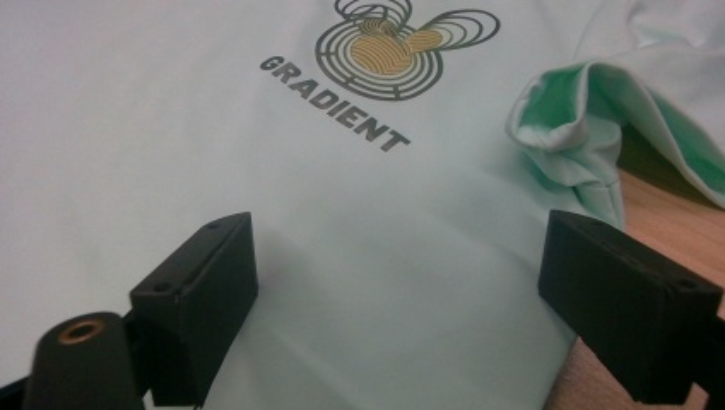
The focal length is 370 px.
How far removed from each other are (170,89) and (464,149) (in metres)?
0.112

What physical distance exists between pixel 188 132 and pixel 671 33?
0.187m

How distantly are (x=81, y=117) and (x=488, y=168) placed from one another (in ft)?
0.476

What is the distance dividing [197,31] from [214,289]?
136mm

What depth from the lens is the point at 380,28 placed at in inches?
6.22

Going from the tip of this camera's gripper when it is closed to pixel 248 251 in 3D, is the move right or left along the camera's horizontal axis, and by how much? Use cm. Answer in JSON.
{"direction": "left", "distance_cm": 3.4}

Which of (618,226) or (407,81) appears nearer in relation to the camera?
(618,226)

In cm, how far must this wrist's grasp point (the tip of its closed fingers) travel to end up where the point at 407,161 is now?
2.4

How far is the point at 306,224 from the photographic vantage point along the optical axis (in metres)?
0.112

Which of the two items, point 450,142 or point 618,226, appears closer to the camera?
point 618,226

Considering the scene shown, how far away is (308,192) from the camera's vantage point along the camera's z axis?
0.118m

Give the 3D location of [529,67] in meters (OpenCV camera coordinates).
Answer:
(0.066, -0.054, 0.145)

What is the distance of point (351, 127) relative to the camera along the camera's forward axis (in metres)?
0.131

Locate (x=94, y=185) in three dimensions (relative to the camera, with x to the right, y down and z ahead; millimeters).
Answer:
(-87, -6, 120)

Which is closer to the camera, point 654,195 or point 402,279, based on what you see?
point 402,279

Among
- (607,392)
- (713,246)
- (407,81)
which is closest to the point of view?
(607,392)

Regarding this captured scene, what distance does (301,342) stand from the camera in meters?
0.084

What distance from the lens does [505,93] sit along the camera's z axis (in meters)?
0.138

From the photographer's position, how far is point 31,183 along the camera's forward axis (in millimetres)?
121

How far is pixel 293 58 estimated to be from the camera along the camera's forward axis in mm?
149

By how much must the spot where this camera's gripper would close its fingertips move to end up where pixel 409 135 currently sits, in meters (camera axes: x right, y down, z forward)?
(0.008, -0.030, 0.016)

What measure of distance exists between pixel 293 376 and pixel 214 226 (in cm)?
3.7

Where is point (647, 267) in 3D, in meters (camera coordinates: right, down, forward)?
(0.048, 0.010, 0.061)

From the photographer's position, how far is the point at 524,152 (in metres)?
0.109

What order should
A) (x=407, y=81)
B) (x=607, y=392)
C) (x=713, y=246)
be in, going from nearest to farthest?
(x=607, y=392)
(x=713, y=246)
(x=407, y=81)

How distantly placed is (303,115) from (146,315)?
3.63 inches

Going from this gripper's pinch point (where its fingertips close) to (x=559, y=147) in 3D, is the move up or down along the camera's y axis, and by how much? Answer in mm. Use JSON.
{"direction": "up", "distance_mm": 20}
